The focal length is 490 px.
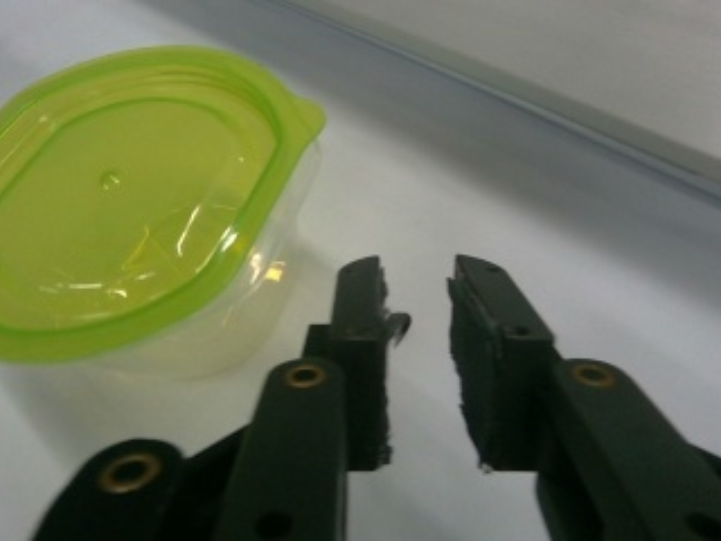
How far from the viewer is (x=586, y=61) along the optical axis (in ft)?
0.63

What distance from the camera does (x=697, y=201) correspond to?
0.555 ft

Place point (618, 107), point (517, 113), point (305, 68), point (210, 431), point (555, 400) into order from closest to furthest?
point (555, 400)
point (210, 431)
point (618, 107)
point (517, 113)
point (305, 68)

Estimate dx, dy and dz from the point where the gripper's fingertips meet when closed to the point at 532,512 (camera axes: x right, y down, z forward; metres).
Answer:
(0.034, 0.059, 0.018)

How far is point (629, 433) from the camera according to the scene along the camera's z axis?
5.7cm

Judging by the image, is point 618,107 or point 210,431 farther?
point 618,107

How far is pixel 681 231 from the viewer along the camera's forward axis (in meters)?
0.17

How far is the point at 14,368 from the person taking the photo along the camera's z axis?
17.9 centimetres

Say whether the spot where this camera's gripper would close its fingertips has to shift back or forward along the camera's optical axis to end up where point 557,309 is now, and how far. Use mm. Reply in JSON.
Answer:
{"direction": "forward", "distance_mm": 46}

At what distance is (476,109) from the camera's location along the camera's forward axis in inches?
8.18

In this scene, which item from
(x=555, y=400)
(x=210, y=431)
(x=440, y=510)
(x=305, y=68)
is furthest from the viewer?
(x=305, y=68)

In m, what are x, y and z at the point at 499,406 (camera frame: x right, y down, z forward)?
(0.022, 0.021, 0.076)

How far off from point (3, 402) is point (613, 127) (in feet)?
0.79

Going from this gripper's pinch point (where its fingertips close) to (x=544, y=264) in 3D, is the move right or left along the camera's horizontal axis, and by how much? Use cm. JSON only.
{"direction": "right", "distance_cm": 5.1}

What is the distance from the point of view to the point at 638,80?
0.600 feet

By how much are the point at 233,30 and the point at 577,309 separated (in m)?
0.23

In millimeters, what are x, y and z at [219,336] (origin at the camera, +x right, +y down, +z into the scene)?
(-49, 23, 172)

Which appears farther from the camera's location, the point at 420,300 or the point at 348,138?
the point at 348,138

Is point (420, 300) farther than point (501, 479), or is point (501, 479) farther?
point (420, 300)

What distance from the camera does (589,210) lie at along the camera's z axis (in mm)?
174

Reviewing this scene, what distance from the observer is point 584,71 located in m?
0.19

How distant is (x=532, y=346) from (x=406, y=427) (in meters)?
0.08

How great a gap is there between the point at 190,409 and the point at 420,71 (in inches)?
6.82

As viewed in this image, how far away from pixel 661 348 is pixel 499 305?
95mm

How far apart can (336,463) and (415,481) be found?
0.309 ft

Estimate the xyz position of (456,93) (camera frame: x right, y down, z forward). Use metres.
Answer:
(0.042, -0.078, 0.214)

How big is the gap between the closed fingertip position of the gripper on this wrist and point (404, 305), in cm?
5.6
